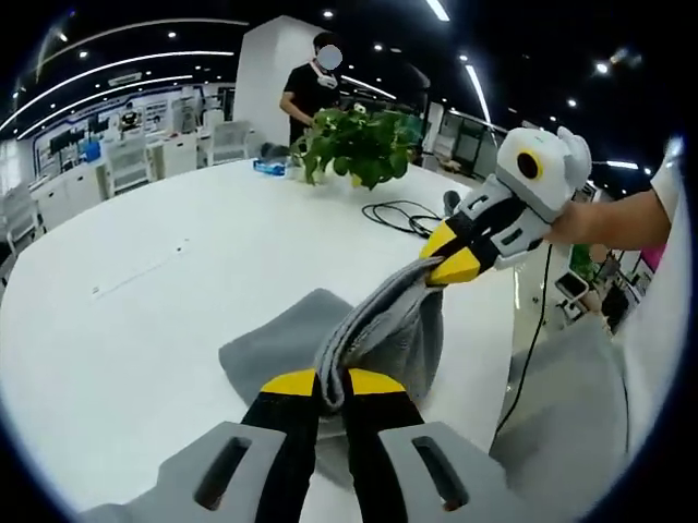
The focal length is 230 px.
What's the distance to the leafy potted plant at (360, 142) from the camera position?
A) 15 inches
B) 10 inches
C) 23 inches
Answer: C
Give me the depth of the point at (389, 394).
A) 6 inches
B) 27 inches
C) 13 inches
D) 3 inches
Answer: D
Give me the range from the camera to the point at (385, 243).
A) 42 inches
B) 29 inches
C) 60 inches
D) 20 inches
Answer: D
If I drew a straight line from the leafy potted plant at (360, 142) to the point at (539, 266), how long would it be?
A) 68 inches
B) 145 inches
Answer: B
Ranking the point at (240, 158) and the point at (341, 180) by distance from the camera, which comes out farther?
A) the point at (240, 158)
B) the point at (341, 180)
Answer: A
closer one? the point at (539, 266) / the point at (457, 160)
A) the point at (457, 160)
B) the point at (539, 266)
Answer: B
